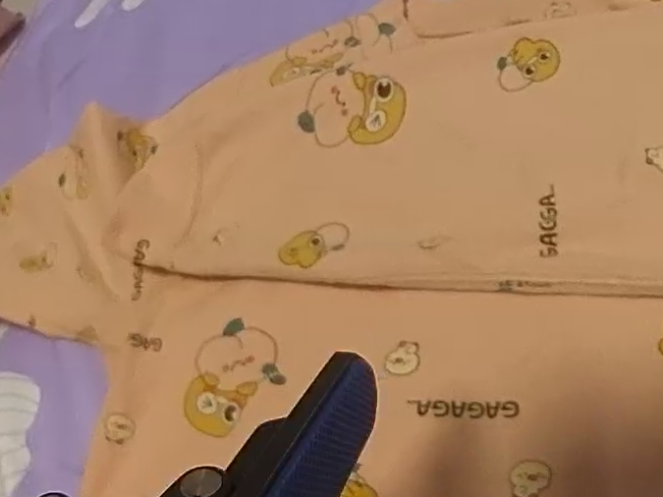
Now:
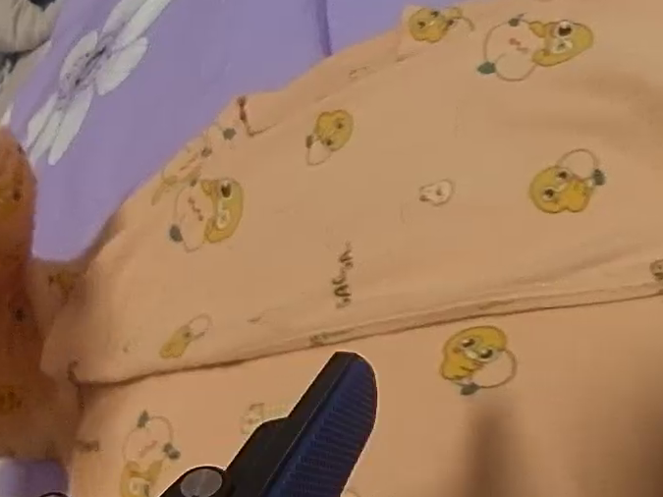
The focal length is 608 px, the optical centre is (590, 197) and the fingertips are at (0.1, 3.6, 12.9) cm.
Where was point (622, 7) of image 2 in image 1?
out of view
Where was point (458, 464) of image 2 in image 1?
out of view
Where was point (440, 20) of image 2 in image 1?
out of view
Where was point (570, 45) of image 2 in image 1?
out of view
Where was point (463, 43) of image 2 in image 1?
out of view
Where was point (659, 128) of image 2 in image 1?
out of view
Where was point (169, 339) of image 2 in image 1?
[289, 242]
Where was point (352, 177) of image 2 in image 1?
[558, 116]
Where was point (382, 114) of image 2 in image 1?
[596, 59]
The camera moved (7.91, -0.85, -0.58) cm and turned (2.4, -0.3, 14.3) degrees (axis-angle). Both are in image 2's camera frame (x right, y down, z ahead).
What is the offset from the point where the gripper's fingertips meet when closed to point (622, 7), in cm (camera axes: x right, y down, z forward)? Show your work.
Match in image 1: out of view, so can't triangulate
Estimated depth ≈ 23.5 cm
Right of the camera ≈ 1.3 cm
Down from the camera ≈ -7.6 cm
Offset = (right, down, depth) − fingertips = (1.3, -7.6, 23.5) − (0.1, 3.6, 12.9) = (1.2, -11.2, 10.6) cm
Would closing now pinch that exact spot? no
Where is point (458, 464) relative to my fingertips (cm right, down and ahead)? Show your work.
Match in image 1: out of view, so can't triangulate
Estimated depth ≈ 16.0 cm
Right of the camera ≈ -3.8 cm
Down from the camera ≈ 7.7 cm
Offset = (right, down, depth) − fingertips = (-3.8, 7.7, 16.0) − (0.1, 3.6, 12.9) = (-3.9, 4.1, 3.1) cm
Would closing now pinch that exact spot? no
